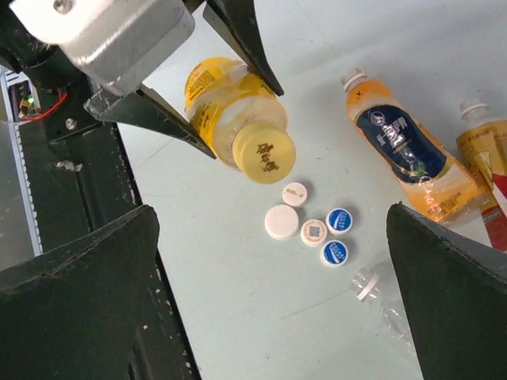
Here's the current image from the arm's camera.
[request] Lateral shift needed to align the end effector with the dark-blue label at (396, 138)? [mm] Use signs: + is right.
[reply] +138
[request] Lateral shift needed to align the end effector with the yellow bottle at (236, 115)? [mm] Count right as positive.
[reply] -20
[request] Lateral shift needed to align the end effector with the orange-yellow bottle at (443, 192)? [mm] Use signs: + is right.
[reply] +180
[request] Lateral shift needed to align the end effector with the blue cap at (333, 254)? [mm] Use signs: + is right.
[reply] +68
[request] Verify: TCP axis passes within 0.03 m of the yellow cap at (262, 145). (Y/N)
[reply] Y
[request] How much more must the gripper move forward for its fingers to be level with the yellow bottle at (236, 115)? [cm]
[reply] 8.2
